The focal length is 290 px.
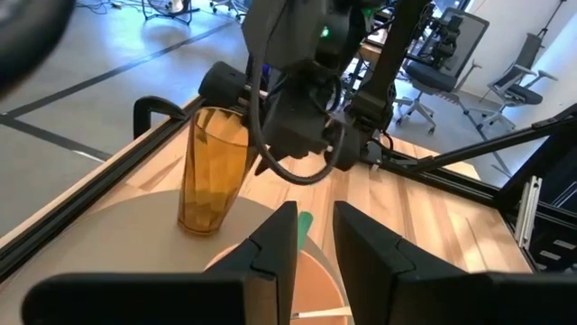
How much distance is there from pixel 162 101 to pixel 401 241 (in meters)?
0.575

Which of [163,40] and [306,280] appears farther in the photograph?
[163,40]

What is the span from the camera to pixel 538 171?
0.605 meters

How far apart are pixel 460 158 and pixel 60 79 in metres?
2.499

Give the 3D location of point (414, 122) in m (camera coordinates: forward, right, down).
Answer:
(3.202, 1.360, -0.476)

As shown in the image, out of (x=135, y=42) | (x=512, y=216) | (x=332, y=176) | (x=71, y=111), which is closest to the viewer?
(x=332, y=176)

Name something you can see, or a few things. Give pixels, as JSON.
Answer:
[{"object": "amber faceted glass", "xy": [212, 171]}]

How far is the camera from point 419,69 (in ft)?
9.690

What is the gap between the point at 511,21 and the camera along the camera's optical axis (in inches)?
138.59

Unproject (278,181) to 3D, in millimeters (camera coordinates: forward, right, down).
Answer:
(541, -23, 28)

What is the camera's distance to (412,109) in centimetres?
336.5

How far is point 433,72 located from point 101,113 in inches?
117.91

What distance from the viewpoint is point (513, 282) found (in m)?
0.035

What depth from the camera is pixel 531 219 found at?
23.58 inches

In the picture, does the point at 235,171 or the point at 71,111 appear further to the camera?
the point at 71,111

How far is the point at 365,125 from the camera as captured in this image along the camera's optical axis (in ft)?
2.075

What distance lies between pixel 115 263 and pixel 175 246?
6.8 centimetres

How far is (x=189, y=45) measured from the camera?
3.199 m
